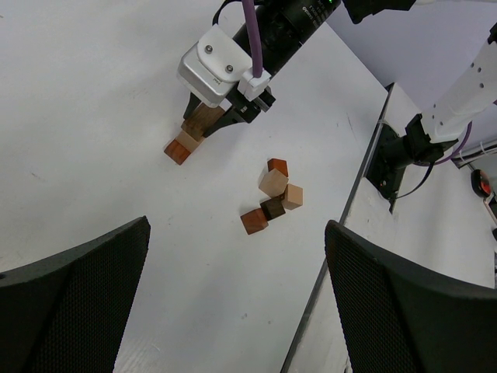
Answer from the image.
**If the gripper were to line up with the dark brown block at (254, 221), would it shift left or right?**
Right.

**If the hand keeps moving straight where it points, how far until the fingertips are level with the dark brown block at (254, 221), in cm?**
I'd say 16.0 cm.

